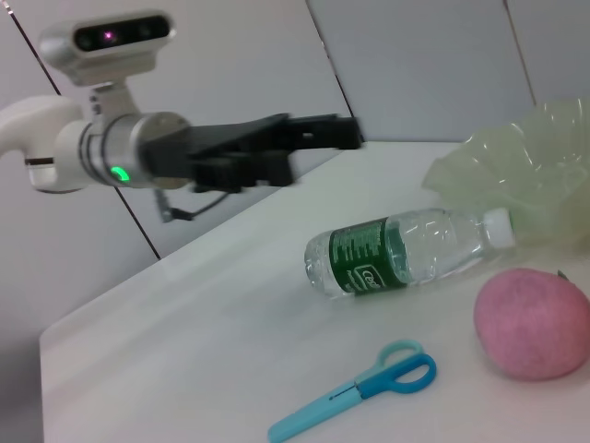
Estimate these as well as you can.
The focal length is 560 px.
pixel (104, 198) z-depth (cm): 85.5
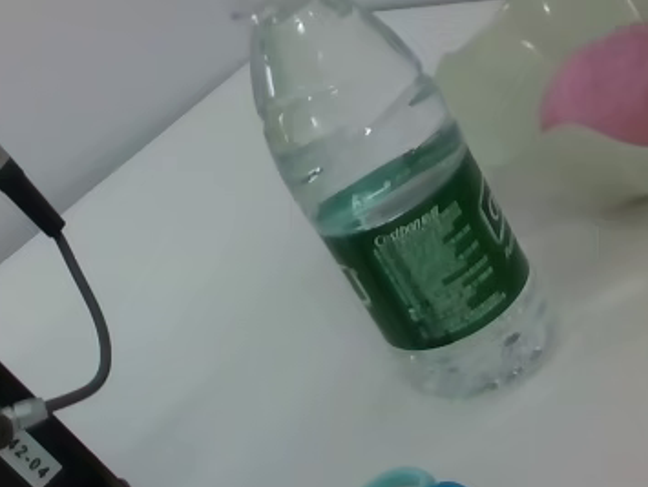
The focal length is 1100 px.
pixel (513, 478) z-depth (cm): 36.2
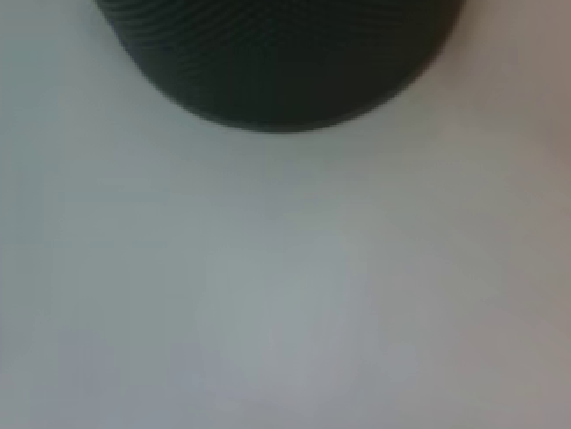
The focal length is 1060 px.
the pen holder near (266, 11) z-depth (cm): 15.0
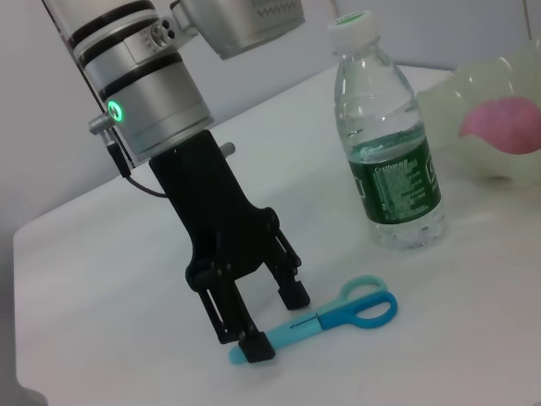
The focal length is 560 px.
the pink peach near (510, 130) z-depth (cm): 44.9
